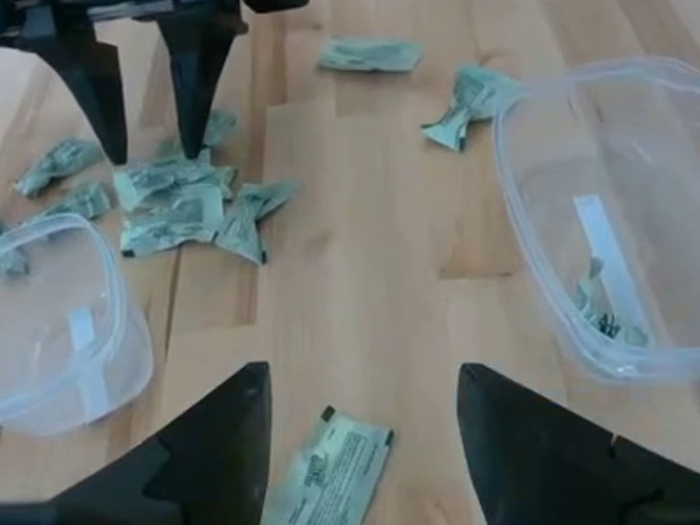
Operator: What is the remaining forward travel for the fingers to reach the lone flat sachet?
Options: 5.8 centimetres | 8.6 centimetres | 12.8 centimetres
Robot: 8.6 centimetres
Operator: Lining up with the lone flat sachet — what's the left/right and up/down move for the gripper?
Options: 0.4 centimetres to the left, 9.2 centimetres down | 0.4 centimetres to the left, 9.2 centimetres up
Robot: 0.4 centimetres to the left, 9.2 centimetres down
